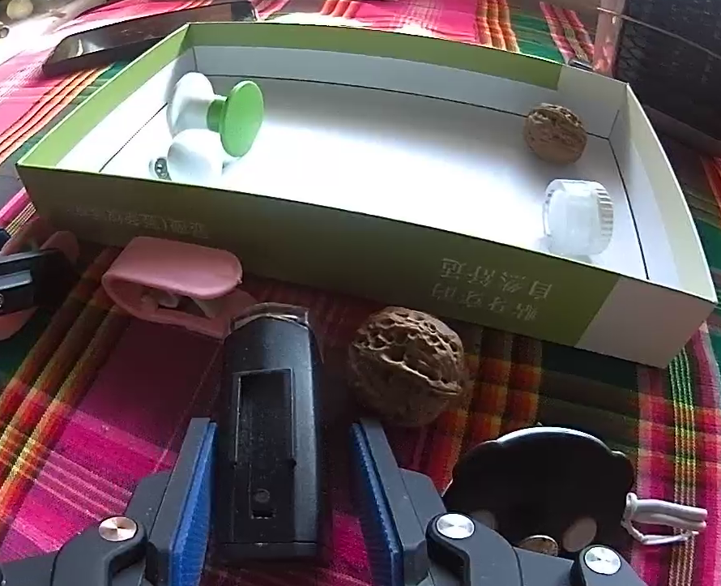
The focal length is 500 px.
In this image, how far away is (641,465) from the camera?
126 mm

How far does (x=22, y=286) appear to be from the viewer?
0.408 feet

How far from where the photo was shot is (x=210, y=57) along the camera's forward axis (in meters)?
0.252

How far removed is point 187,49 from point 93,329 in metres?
0.178

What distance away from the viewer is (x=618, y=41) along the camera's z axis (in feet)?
0.766

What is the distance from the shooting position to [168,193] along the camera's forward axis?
140mm

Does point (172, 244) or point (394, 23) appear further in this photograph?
point (394, 23)

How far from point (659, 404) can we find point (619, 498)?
0.058 m

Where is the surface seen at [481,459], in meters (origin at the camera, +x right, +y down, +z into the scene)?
(0.026, 0.034, 0.099)

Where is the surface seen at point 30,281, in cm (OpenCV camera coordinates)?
(-10.0, -0.4, 12.8)

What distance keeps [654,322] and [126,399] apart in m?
0.159

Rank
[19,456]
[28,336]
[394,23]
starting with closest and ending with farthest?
[19,456] < [28,336] < [394,23]

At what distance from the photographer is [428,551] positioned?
7.6 centimetres

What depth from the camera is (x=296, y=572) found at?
4.12 inches

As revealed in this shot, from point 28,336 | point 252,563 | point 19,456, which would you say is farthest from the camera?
point 28,336

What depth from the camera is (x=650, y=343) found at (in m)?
0.139

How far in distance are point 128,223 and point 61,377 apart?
0.057m

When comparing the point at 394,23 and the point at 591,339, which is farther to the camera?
the point at 394,23

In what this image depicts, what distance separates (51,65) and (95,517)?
313 millimetres

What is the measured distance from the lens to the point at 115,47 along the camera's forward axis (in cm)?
28.3

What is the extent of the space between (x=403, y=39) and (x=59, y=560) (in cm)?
24.8

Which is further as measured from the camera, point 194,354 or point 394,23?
point 394,23

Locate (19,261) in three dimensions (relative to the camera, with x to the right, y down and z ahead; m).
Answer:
(-0.106, -0.011, 0.129)
